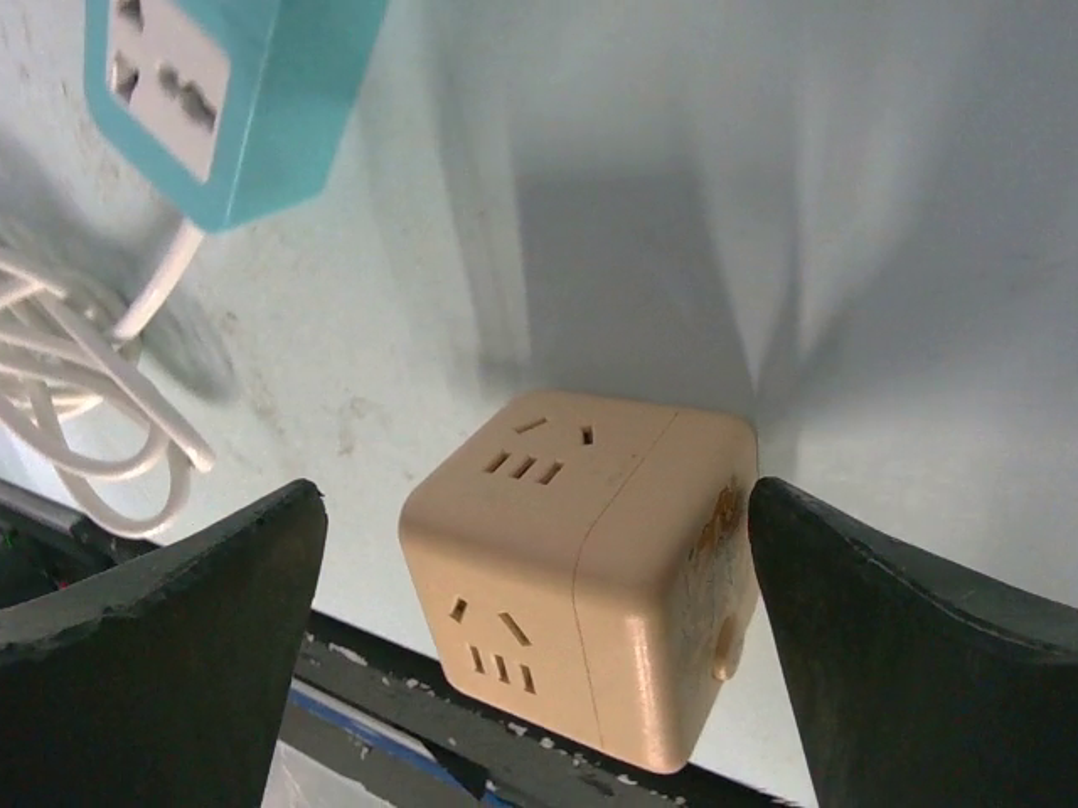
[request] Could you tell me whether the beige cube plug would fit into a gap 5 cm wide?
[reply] no
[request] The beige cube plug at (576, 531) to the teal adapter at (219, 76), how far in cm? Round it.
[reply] 11
